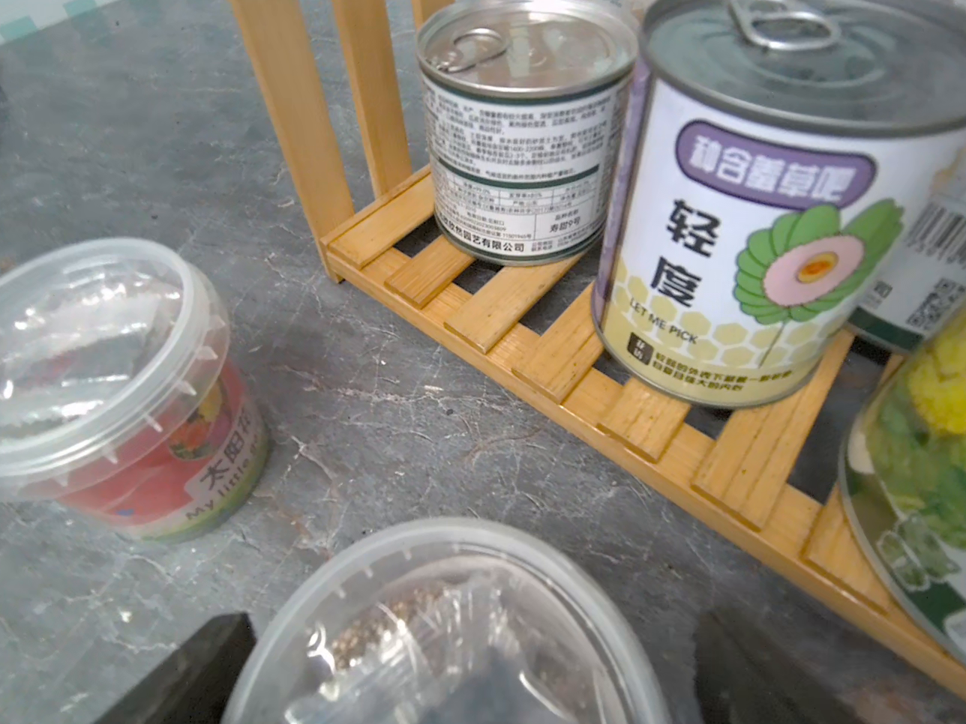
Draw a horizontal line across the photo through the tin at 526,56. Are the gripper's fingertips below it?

Yes.

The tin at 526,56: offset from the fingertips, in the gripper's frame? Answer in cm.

It's 1.6 centimeters to the right, 9.9 centimeters up and 13.5 centimeters forward in the gripper's frame.

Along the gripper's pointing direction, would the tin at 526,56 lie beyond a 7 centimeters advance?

Yes

